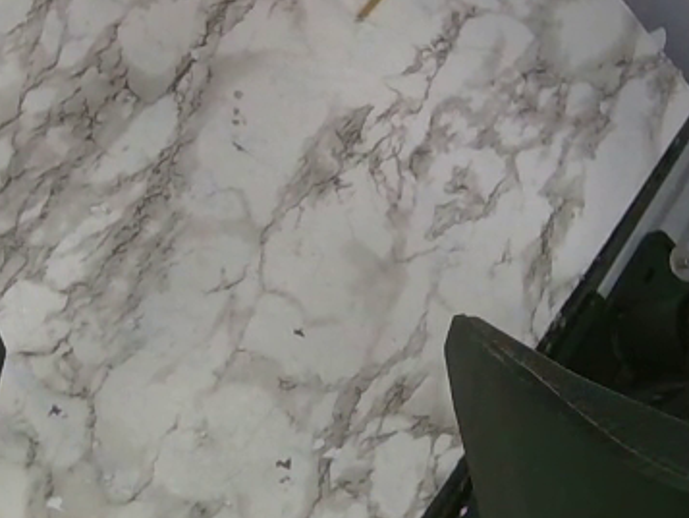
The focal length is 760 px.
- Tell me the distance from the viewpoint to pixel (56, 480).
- 0.382 m
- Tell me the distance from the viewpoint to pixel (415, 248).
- 0.529 m
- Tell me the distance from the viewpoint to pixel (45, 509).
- 0.377 m
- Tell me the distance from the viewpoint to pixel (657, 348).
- 0.558 m
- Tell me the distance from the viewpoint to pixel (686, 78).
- 0.772 m
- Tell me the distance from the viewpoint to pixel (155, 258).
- 0.433 m
